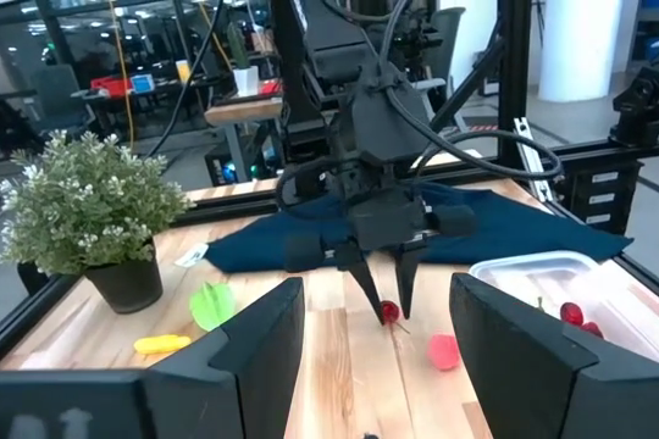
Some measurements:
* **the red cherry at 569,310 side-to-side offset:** 212 millimeters right
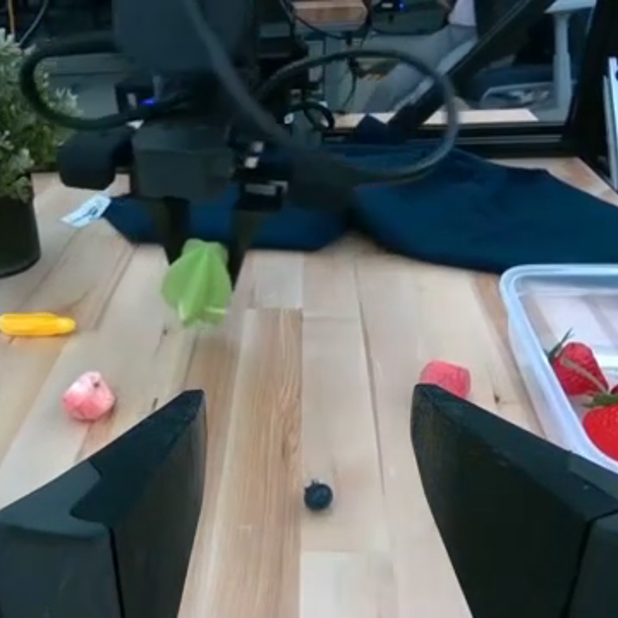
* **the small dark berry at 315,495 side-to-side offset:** 21 millimeters right
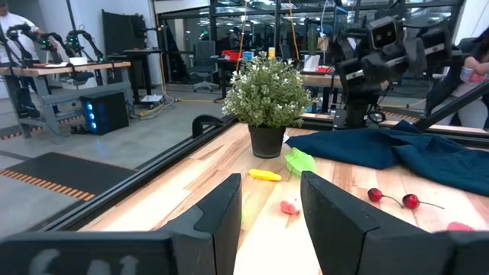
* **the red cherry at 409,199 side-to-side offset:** 244 millimeters right
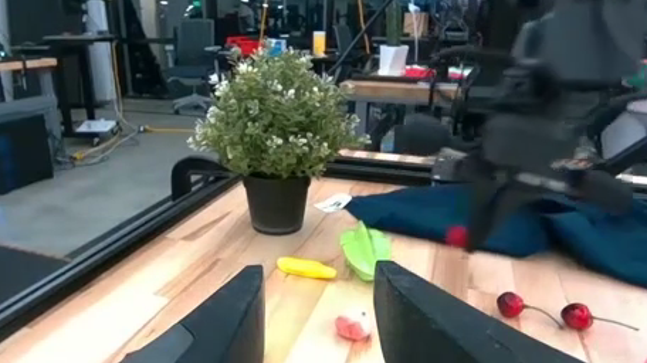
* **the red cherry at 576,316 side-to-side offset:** 244 millimeters right
